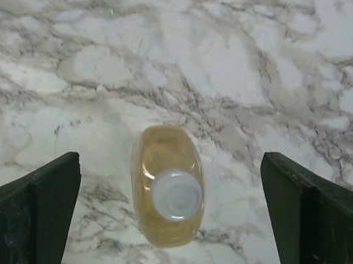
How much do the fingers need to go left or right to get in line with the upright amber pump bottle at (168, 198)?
left 0.4 cm
